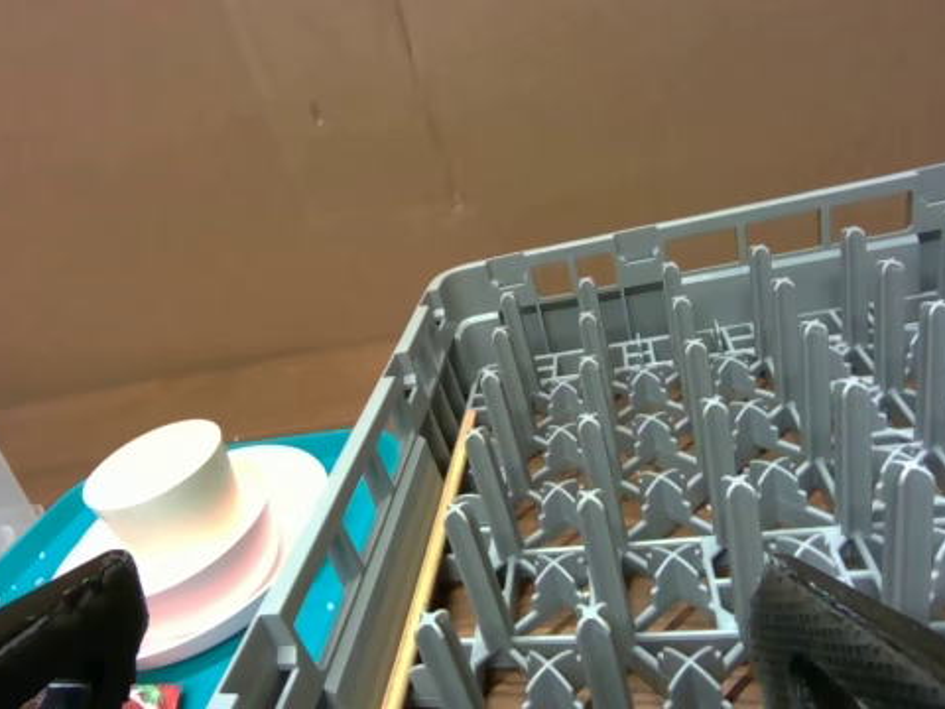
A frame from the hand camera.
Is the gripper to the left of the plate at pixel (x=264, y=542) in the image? No.
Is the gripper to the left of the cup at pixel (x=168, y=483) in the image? No.
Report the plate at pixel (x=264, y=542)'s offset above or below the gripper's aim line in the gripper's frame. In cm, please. Down 18 cm.
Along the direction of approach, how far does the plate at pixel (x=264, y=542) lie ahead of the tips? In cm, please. 21 cm.
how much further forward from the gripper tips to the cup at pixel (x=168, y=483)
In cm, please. 20 cm.
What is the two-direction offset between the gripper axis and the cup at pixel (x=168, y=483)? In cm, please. Left 15 cm; down 13 cm.
